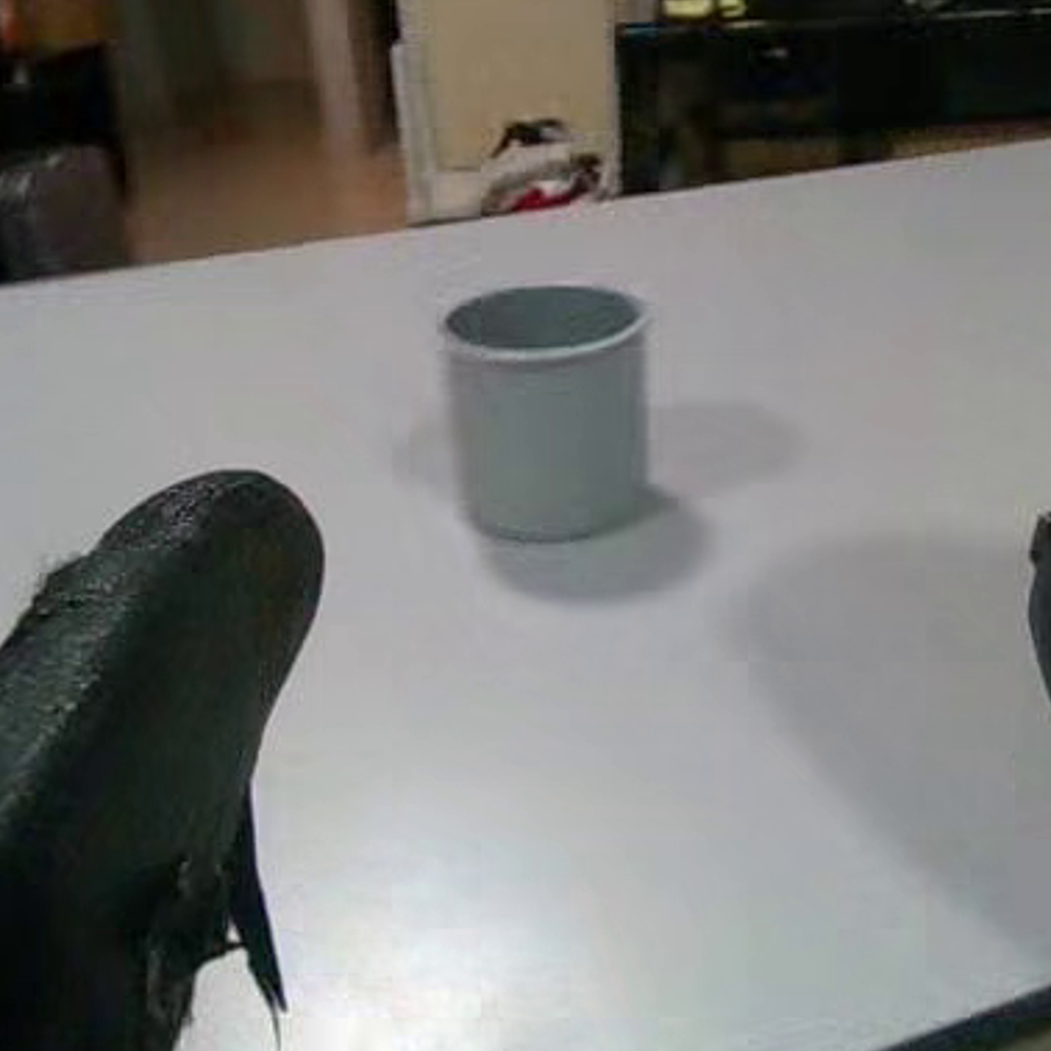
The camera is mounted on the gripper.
What's the grasp width for the grey cup in millimeters?
=> 68
For this image, determine the depth of the grey cup. Report lengths in millimeters.
=> 376
